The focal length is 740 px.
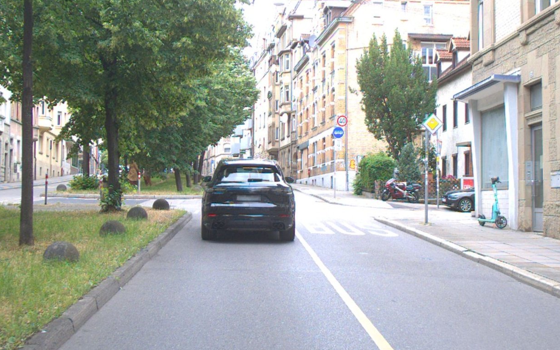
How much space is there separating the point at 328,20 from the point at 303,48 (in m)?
12.7

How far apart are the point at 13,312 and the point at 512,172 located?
14.5 metres

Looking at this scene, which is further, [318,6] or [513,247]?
[318,6]

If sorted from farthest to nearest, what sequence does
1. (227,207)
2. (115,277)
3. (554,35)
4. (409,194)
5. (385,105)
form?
1. (385,105)
2. (409,194)
3. (554,35)
4. (227,207)
5. (115,277)

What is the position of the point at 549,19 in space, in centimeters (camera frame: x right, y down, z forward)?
(597, -329, 1649)

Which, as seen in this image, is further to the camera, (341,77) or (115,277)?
(341,77)

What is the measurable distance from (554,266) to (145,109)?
35.3 feet

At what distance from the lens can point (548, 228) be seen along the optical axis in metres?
16.7

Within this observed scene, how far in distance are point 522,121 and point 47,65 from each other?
12.0 metres

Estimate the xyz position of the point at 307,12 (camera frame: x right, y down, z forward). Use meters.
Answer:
(2.87, -16.20, 76.98)

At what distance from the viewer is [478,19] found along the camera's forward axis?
71.6 feet

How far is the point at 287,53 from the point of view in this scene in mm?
77482

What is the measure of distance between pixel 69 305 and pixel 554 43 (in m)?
12.9

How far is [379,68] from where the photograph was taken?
1691 inches

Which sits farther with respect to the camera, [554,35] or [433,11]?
[433,11]

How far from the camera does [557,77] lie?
1620cm

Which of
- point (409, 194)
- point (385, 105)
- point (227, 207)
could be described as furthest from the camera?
point (385, 105)

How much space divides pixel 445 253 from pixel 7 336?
33.1 feet

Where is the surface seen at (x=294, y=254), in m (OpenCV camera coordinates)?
(0.27, 1.34, 13.22)

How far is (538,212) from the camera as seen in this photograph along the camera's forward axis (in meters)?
17.4

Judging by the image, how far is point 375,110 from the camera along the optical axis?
1681 inches

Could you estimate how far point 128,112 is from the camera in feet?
67.9

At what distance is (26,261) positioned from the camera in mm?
9982
